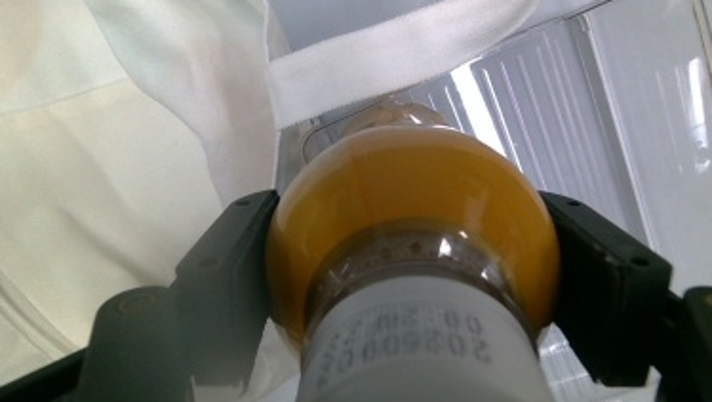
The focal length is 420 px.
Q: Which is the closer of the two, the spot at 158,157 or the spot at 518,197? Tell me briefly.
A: The spot at 518,197 sits closer.
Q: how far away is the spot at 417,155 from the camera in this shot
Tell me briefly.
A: Looks like 7.6 centimeters.
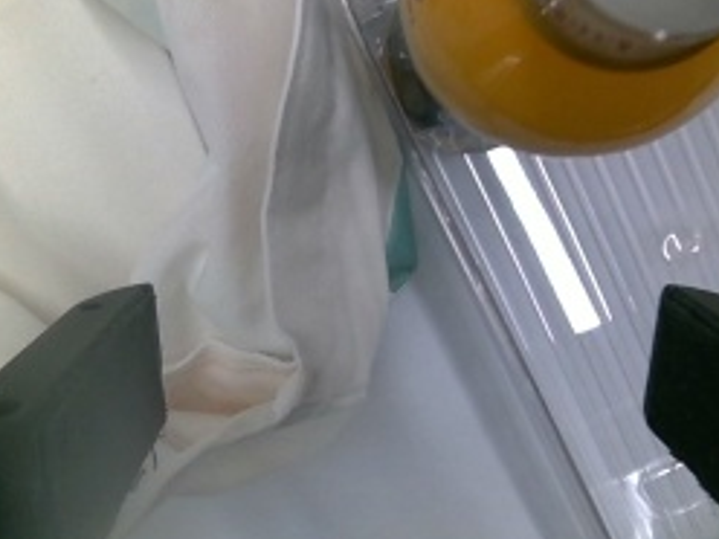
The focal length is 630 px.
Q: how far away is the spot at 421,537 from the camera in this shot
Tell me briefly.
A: Looks like 26.0 centimeters.
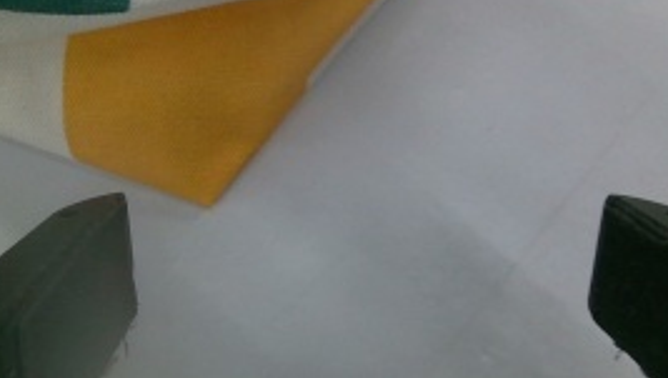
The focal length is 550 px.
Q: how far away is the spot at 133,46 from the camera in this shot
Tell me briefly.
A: Looks like 11.6 centimeters.
